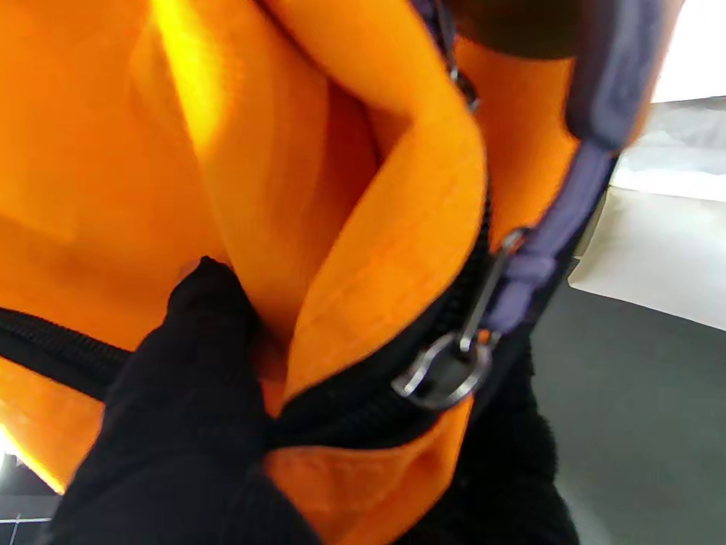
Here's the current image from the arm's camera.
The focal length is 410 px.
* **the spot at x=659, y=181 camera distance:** 56.2cm
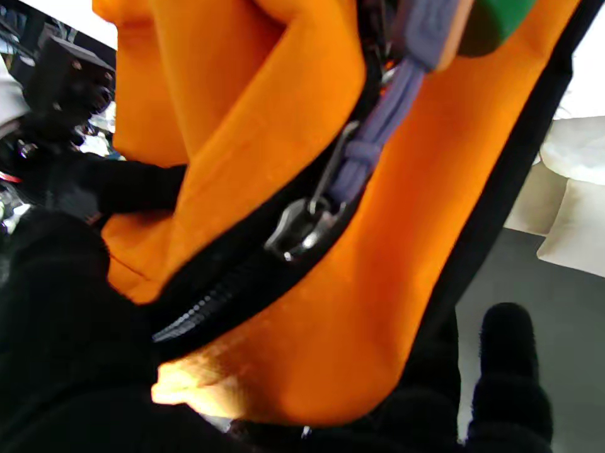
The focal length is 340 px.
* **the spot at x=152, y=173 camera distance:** 18.1cm
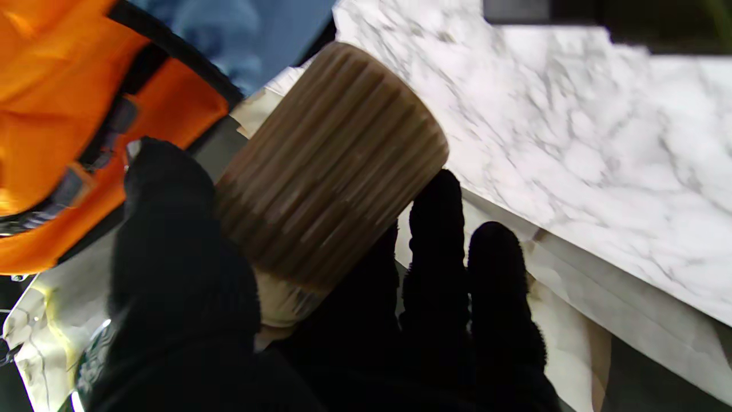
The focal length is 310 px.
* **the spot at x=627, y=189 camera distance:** 23.0cm
